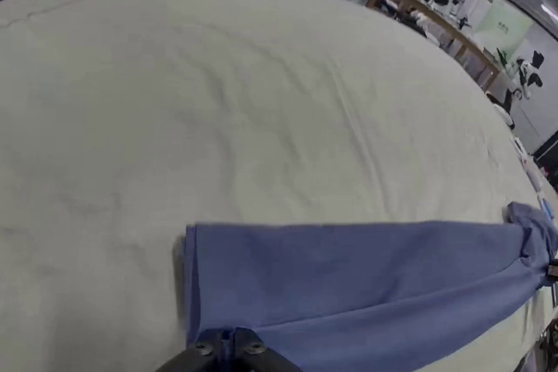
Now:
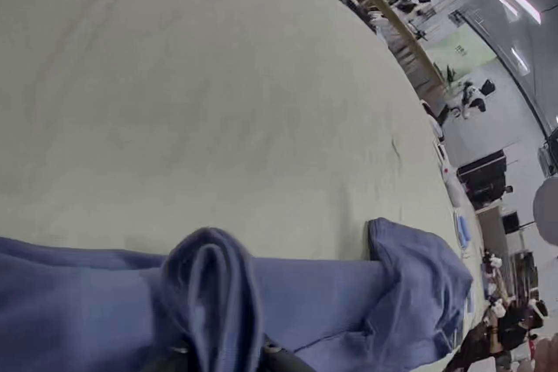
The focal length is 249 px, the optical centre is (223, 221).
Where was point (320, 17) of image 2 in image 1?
[411, 56]
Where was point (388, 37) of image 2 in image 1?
[436, 34]
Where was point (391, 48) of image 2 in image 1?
[442, 45]
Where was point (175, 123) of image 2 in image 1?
[413, 160]
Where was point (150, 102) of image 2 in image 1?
[400, 149]
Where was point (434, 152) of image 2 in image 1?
[512, 147]
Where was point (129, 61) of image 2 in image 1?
[379, 125]
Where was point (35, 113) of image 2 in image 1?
[365, 155]
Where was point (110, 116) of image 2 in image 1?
[392, 158]
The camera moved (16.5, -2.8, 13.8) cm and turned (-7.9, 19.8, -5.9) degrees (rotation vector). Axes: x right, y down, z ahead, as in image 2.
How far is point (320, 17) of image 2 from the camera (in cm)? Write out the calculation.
Same point in image 1: (411, 56)
Lens distortion: too large to triangulate
Depth ≈ 36.6 cm
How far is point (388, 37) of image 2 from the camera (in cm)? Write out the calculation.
Same point in image 1: (436, 34)
Lens distortion: too large to triangulate
Depth ≈ 289.8 cm
